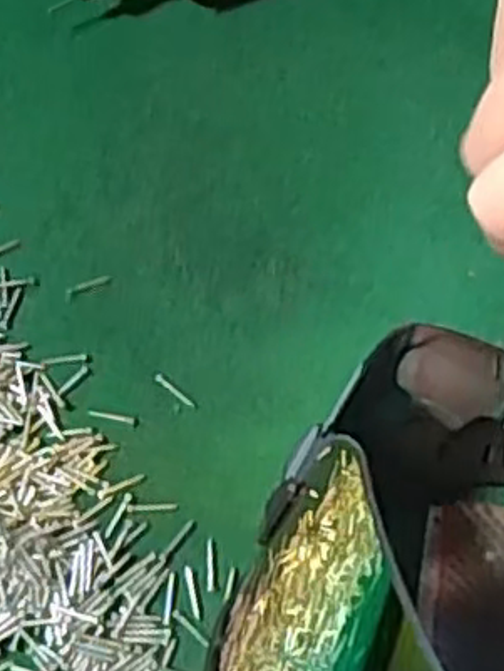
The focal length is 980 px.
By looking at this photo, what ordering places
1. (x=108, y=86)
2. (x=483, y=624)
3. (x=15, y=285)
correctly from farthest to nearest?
(x=108, y=86) > (x=15, y=285) > (x=483, y=624)

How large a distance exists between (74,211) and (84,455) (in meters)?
0.071

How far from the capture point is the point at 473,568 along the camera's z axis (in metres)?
0.241

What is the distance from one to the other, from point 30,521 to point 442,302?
4.77 inches

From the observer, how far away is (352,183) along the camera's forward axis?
0.282 meters

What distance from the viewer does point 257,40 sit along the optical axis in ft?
0.976

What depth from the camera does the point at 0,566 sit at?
0.234 meters

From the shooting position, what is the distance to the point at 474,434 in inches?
9.71

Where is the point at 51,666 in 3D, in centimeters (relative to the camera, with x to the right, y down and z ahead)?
(-4.7, 7.6, 22.9)

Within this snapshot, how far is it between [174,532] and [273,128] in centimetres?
12.0

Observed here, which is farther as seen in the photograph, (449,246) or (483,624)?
(449,246)

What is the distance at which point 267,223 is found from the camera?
276 millimetres

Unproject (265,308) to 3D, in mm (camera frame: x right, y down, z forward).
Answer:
(3, -7, 266)

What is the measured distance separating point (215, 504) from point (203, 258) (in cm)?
6.7

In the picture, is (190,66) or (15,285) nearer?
(15,285)

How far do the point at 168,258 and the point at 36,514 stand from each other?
7.8cm

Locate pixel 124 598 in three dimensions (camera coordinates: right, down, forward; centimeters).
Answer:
(-3.1, 6.2, 23.6)

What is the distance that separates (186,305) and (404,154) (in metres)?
0.078

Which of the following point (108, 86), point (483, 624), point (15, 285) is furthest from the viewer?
point (108, 86)

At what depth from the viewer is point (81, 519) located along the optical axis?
0.241m

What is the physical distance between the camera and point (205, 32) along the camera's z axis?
299 mm

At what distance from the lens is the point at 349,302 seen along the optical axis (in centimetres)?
26.8
